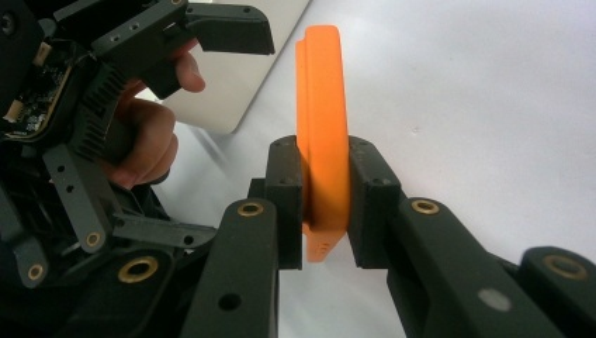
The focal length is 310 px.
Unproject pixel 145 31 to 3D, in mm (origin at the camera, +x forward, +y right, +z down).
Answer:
(141, -71, -64)

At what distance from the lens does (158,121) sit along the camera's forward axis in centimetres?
18.7

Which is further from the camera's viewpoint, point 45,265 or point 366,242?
point 45,265

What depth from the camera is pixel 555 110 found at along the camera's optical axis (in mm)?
169

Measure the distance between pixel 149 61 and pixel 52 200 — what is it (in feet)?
0.257

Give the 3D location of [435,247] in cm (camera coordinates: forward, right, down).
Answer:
(5.9, 2.7, 1.5)

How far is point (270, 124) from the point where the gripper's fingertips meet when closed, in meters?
0.215

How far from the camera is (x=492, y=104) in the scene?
189mm

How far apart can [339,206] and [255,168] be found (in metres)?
0.236

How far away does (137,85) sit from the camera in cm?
18.1

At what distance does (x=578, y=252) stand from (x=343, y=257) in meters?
0.136

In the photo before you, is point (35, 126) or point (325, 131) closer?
point (325, 131)

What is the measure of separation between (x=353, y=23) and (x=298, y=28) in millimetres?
68

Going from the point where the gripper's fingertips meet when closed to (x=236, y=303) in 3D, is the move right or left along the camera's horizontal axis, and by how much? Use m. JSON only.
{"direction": "left", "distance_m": 0.019}

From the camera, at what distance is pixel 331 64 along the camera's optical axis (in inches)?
3.55

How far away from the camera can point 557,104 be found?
170mm

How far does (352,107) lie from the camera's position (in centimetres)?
25.6

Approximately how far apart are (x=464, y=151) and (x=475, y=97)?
3.6cm

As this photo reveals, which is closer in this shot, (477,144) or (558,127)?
(558,127)

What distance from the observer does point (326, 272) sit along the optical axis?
9.44 inches

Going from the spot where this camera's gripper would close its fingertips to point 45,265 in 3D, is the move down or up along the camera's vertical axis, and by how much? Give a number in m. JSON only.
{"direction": "down", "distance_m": 0.027}

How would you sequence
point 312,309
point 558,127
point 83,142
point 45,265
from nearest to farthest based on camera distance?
point 45,265, point 83,142, point 558,127, point 312,309

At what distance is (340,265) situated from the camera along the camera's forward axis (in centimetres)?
23.3

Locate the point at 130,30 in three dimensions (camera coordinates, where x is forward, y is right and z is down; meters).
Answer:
(0.141, -0.078, -0.065)

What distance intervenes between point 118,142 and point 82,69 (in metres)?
0.052

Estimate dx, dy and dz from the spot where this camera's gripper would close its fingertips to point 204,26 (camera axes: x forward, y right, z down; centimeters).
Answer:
(3.3, -5.3, -7.7)

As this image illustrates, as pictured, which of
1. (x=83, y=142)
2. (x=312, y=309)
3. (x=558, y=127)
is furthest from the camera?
(x=312, y=309)
